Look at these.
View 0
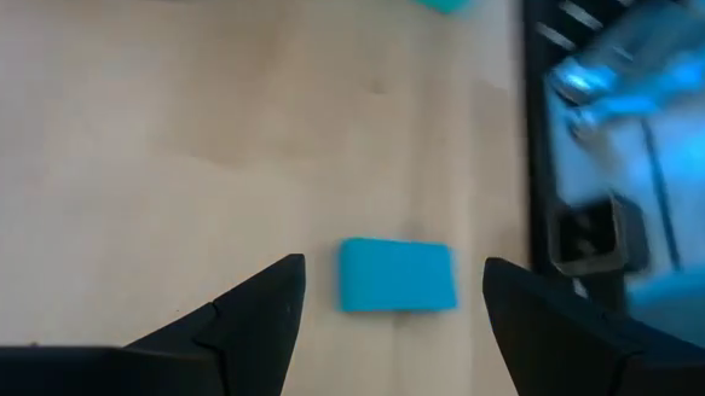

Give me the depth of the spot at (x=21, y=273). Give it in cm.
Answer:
The camera is 15.0 cm from the spot at (x=21, y=273).
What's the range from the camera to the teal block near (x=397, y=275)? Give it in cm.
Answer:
20.0 cm or so.
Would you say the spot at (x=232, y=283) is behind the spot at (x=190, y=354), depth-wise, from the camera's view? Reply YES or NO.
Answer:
YES
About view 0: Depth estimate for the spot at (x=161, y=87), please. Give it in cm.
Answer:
I'd say 20.0 cm.
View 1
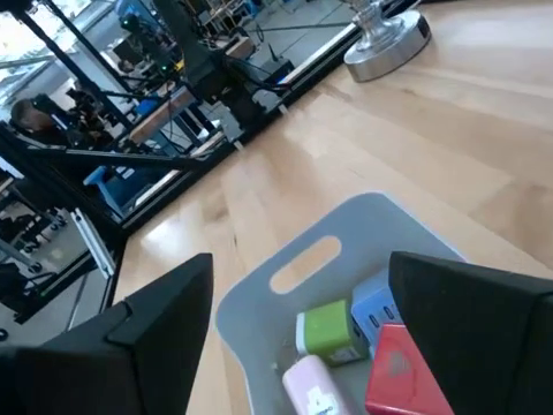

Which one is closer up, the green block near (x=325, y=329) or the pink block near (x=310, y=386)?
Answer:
The closer one is the pink block.
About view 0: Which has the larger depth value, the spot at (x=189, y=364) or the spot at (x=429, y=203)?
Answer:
I'd go with the spot at (x=429, y=203).
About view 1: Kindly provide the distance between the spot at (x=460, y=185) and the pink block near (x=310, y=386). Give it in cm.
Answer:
It comes to 20.7 cm.
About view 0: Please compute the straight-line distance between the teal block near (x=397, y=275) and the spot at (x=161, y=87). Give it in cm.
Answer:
Looks like 15.4 cm.
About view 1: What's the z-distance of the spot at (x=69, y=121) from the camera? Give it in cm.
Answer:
Approximately 205.0 cm.
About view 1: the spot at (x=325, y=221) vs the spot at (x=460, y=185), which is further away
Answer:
The spot at (x=460, y=185) is deeper.
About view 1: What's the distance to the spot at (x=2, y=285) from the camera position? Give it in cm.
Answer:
Roughly 73.8 cm.
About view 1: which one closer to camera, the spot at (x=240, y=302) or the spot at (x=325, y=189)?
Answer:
That would be the spot at (x=240, y=302).
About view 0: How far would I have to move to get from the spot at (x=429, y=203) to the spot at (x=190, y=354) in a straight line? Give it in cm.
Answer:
Around 20.0 cm.
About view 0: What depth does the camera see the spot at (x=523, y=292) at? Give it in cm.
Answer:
I'd estimate 8.4 cm.
